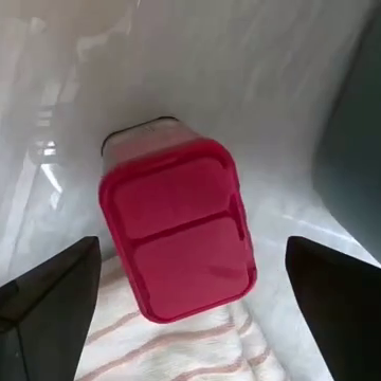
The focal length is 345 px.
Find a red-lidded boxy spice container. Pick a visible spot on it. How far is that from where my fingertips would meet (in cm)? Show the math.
Where the fingertips would meet: pixel (198, 251), depth ≈ 10.9 cm
Red-lidded boxy spice container: pixel (178, 229), depth ≈ 11.4 cm
Forward = object depth - fingertip depth = 11.4 - 10.9 = 0.5 cm
Right of the fingertips ≈ -0.6 cm
Down from the fingertips ≈ -0.6 cm
Distance = sqrt(forward^2 + right^2 + down^2) = sqrt(0.5^2 + (-0.6)^2 + (-0.6)^2) = 1.0 cm
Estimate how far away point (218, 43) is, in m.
0.181
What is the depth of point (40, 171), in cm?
18.6
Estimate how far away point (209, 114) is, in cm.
19.2
